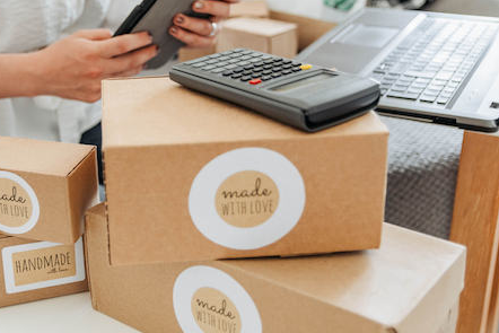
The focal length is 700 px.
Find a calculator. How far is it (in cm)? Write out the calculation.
Position in the image: (280, 88)
Edges: (172, 68), (375, 106)
Span in pixels = √((375 - 172)² + (106 - 68)²) = 207 px
Actual span ≈ 15.0 cm
Depth = focal length × actual span / span in pixels = 700 × 15.0 / 207 = 50.7 cm
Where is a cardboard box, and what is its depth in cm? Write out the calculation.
Position in the image: (233, 180)
Edges: (104, 159), (384, 198)
Span in pixels = √((384 - 104)² + (198 - 159)²) = 283 px
Actual span ≈ 19.9 cm
Depth = focal length × actual span / span in pixels = 700 × 19.9 / 283 = 49.2 cm
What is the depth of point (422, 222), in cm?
78.6
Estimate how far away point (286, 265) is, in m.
0.495
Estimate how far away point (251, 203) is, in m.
0.493
